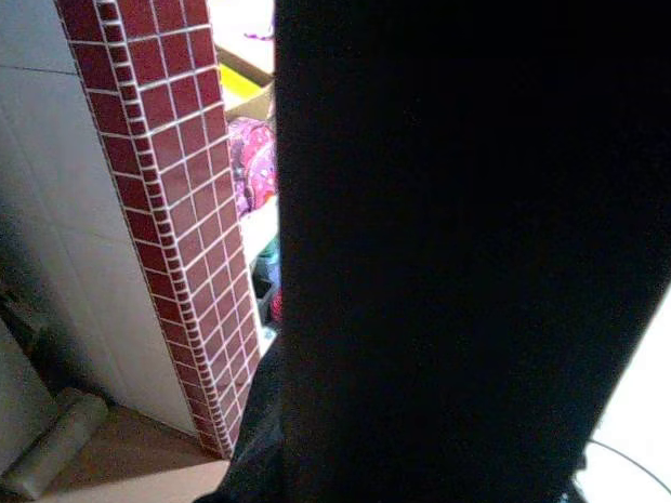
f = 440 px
Query: Is point (216, 452) or point (321, 394) the nearer one?
[A] point (216, 452) [B] point (321, 394)
Result: [B] point (321, 394)
Query: Depth check: which is nearer the camera, point (247, 203) or point (365, 383)?
[A] point (365, 383) [B] point (247, 203)
Result: [A] point (365, 383)
Query: Point (551, 335) — depth?
[A] 32 millimeters [B] 57 millimeters
Result: [B] 57 millimeters
